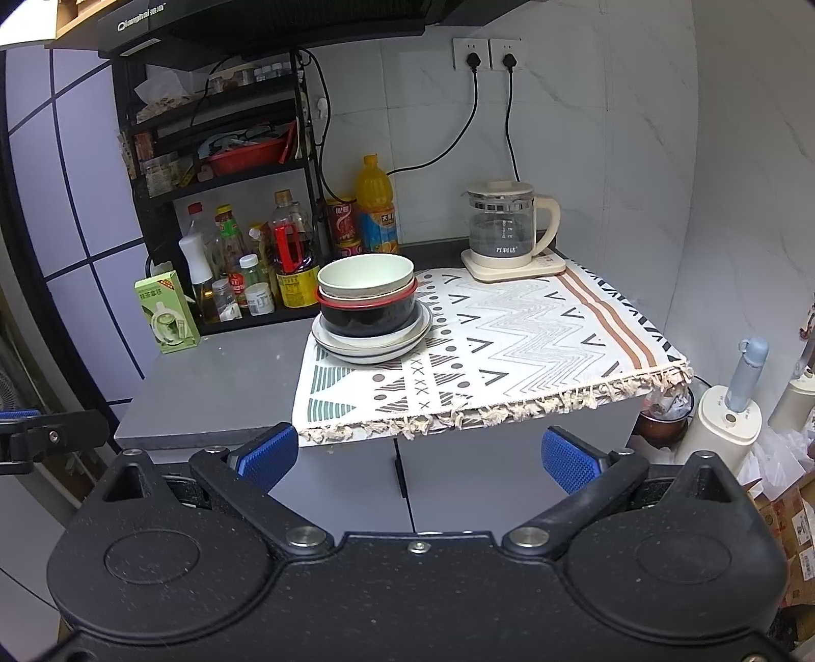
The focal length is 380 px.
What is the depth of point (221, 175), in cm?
61.6
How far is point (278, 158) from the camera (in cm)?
63.1
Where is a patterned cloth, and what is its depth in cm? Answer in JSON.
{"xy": [533, 348], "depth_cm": 59.4}
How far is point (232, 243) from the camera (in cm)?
69.9
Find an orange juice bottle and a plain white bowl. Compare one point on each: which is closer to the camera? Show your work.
Orange juice bottle: pixel (375, 191), depth ~ 75.4 cm
Plain white bowl: pixel (357, 276), depth ~ 59.3 cm
Comparison: 59.3 < 75.4
Closer: plain white bowl
